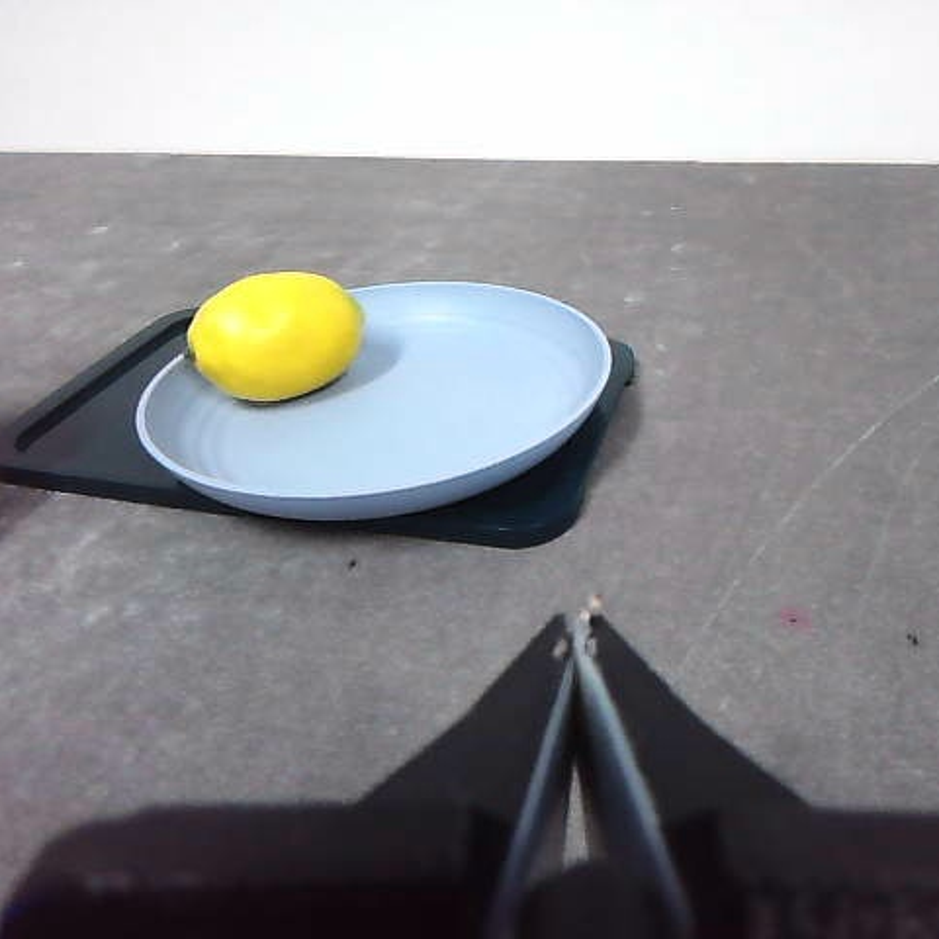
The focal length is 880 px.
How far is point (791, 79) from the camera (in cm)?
69.4
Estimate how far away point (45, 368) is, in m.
0.47
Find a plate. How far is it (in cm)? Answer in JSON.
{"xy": [472, 380], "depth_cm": 41.9}
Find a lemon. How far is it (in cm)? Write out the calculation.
Pixel: (272, 337)
Edges: (275, 272), (275, 400)
Span in the image = 400 − 272 = 128 px
Real span ≈ 5.7 cm
Depth = focal length × real span ÷ span in the image = 880 × 5.7 ÷ 128 = 39.2 cm
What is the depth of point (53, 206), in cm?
70.2
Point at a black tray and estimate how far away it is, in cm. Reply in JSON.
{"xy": [73, 445], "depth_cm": 39.6}
